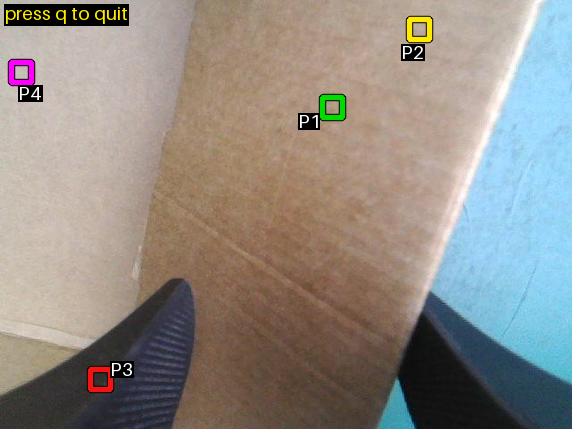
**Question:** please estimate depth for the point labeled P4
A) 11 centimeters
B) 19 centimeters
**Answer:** B

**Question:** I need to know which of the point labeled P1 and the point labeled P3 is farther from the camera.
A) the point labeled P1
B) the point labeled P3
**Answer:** A

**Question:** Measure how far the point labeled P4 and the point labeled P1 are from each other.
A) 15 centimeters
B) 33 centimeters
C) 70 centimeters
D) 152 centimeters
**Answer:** A

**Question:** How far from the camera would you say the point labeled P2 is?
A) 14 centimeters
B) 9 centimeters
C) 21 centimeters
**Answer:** B

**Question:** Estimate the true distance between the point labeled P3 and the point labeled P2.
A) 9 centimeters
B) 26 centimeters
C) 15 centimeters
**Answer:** A

